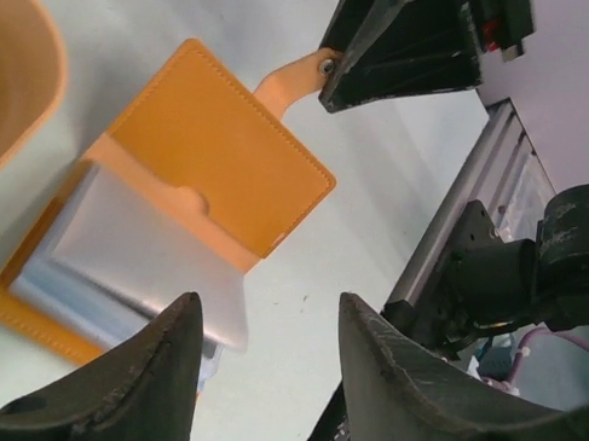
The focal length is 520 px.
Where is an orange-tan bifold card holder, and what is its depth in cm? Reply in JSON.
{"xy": [198, 148], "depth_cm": 25.0}
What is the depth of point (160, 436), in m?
0.094
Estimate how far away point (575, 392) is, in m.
0.558
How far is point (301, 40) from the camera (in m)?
0.378
